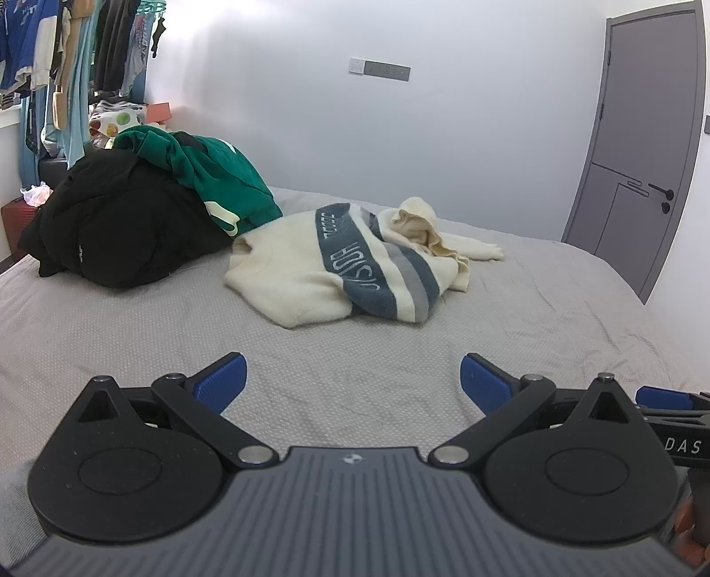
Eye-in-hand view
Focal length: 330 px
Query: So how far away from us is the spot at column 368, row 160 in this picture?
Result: It's roughly 1.90 m from the lens.
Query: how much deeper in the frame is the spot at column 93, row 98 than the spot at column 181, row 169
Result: 0.61 m behind.
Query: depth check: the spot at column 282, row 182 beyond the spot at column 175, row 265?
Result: yes
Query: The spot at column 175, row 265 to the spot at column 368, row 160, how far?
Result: roughly 1.55 m
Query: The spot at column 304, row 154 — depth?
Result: It's about 1.90 m away.
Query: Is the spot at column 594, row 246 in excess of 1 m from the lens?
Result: yes
